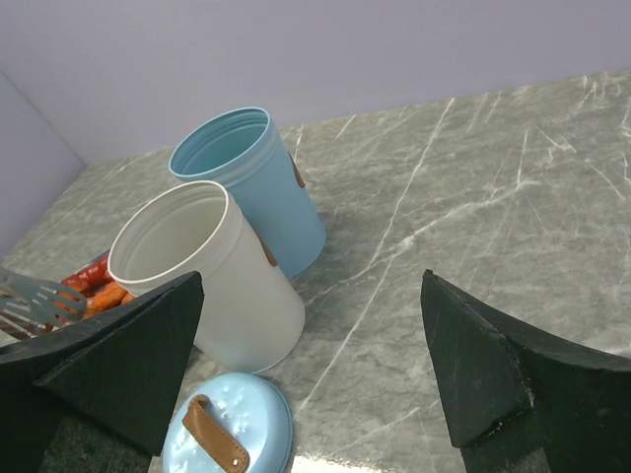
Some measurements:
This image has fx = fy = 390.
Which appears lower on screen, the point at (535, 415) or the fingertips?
the point at (535, 415)
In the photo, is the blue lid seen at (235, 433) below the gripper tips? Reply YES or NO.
YES
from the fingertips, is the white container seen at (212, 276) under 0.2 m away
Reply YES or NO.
YES
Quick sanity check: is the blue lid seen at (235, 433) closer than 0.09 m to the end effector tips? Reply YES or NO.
NO
